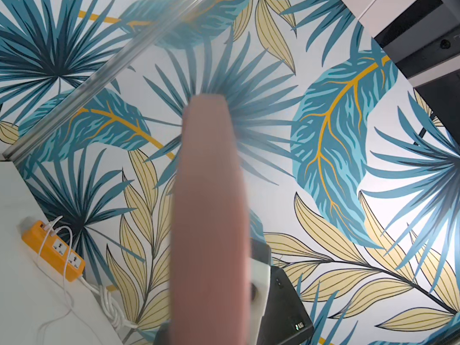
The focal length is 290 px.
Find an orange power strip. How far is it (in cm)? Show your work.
Location: (61, 257)
Endpoints: (29, 229), (80, 276)
Span in pixels = √((80 - 29)² + (276 - 229)²) = 69 px
Real span ≈ 15.9 cm
Distance = focal length · real span / span in pixels = 290 · 15.9 / 69 = 66.8 cm
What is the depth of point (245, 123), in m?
0.755
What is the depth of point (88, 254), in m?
0.810
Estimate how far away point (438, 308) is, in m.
0.695
